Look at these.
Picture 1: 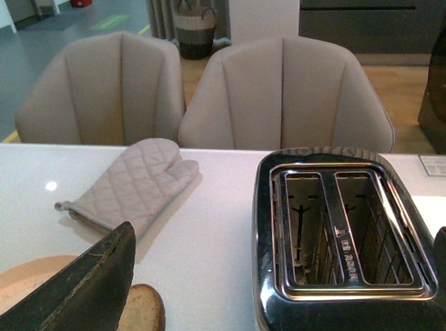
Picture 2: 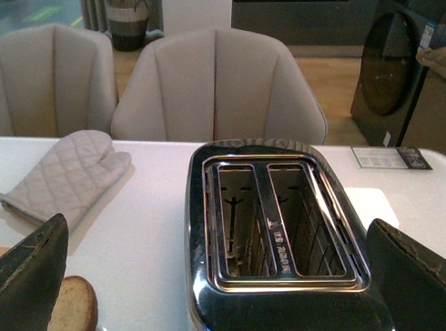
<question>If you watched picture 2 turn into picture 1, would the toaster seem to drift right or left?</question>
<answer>Right</answer>
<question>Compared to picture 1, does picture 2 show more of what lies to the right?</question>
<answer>Yes</answer>
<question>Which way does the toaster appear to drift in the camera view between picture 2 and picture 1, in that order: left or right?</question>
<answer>Right</answer>
